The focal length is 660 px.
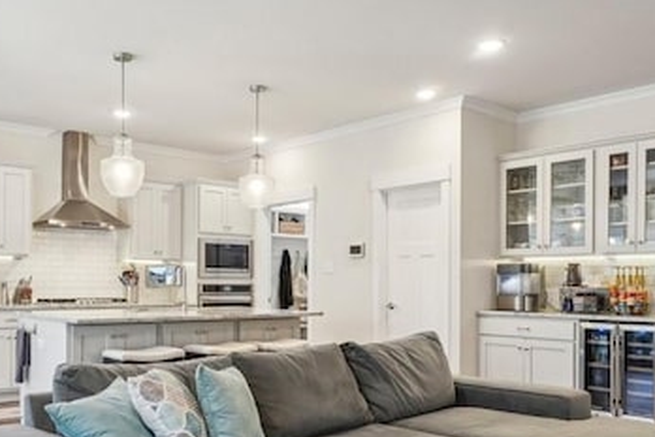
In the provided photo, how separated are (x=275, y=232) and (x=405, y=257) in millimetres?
2272

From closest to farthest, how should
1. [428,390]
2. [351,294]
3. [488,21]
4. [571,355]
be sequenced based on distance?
[428,390] < [488,21] < [571,355] < [351,294]

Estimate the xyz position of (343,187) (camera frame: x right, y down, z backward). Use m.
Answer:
(0.15, -0.31, -6.96)

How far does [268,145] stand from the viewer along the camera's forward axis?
25.6 ft

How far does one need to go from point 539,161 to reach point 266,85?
7.99 feet

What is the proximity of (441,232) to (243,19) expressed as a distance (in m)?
2.78

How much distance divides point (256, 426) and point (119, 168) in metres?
2.64

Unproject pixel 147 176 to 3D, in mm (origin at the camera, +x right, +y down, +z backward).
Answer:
(-2071, -479, -7564)

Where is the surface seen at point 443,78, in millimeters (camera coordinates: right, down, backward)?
(895, -1085, -5466)

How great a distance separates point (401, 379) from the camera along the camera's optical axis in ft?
11.1

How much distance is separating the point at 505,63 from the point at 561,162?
46.9 inches

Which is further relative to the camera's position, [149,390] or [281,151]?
[281,151]

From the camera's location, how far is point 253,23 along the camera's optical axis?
4264mm

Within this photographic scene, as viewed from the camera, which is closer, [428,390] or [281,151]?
[428,390]

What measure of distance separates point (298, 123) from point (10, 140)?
116 inches

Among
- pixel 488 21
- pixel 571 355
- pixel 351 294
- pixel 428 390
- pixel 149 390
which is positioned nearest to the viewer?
pixel 149 390

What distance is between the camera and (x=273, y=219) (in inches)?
319

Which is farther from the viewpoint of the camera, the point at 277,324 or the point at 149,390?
the point at 277,324

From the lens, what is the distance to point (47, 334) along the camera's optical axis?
4548 millimetres

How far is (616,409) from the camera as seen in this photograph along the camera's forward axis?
505cm

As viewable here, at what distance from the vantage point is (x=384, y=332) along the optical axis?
646 cm

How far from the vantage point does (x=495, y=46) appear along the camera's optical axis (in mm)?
4776

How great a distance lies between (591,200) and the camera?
221 inches
